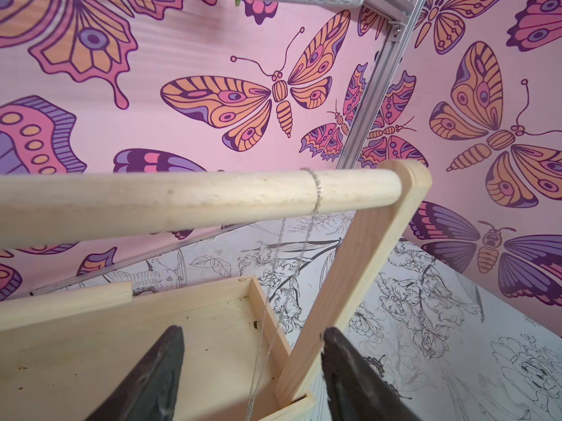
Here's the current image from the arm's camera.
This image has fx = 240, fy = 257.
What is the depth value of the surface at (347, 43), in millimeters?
Approx. 474 millimeters.

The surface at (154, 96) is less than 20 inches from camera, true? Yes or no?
Yes.

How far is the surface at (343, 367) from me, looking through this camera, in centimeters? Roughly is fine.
Approx. 7 centimeters.

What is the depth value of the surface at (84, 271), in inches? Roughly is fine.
Approx. 12 inches.

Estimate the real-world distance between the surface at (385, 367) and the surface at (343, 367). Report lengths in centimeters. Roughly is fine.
Approx. 31 centimeters.

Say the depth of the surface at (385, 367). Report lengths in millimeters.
Approx. 321 millimeters.

